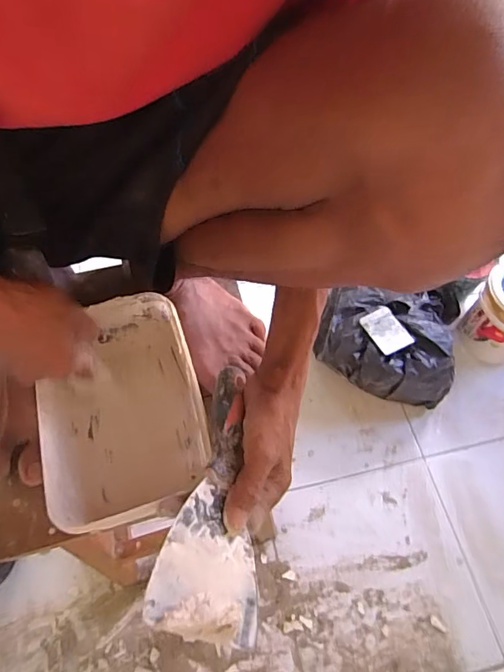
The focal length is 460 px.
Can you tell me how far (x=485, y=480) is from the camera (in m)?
1.16

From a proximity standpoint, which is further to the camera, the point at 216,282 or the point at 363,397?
the point at 363,397

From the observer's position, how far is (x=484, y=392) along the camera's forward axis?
1.26 m

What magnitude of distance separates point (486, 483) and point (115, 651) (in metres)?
0.89

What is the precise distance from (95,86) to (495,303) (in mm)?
1168

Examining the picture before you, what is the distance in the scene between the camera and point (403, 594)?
42.07 inches

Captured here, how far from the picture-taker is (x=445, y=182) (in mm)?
151

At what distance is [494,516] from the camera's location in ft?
3.67

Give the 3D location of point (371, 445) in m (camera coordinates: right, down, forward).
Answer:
(0.294, 0.256, 1.192)

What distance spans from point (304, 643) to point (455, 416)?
0.62 metres

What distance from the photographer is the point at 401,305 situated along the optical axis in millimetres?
1188

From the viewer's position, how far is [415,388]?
3.626ft

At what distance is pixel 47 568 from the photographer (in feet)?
3.55

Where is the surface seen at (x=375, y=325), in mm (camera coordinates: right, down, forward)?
(289, -36, 1100)

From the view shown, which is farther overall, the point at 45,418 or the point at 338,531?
the point at 338,531

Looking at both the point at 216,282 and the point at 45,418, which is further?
the point at 216,282

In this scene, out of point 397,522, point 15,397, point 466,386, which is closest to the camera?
point 15,397

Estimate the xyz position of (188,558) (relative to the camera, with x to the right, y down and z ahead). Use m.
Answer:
(-0.044, 0.145, 0.331)

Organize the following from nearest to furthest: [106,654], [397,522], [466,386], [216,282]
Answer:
[216,282], [106,654], [397,522], [466,386]

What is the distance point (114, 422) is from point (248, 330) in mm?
171

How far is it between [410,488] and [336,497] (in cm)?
17.7

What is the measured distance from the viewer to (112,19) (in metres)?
0.19

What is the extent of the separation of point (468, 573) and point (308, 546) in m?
0.34
